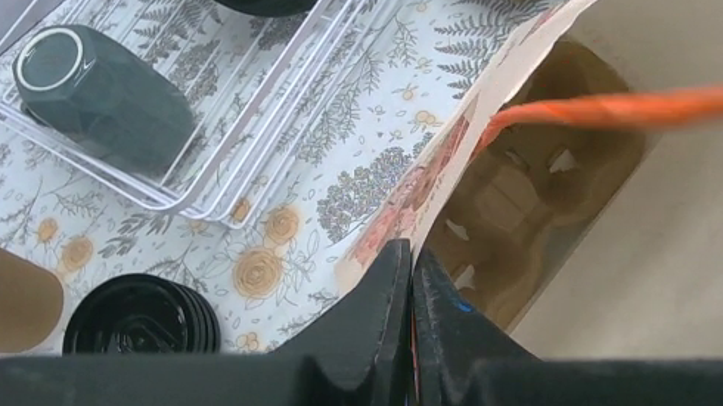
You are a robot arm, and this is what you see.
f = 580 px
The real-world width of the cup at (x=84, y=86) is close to 7.3 cm.
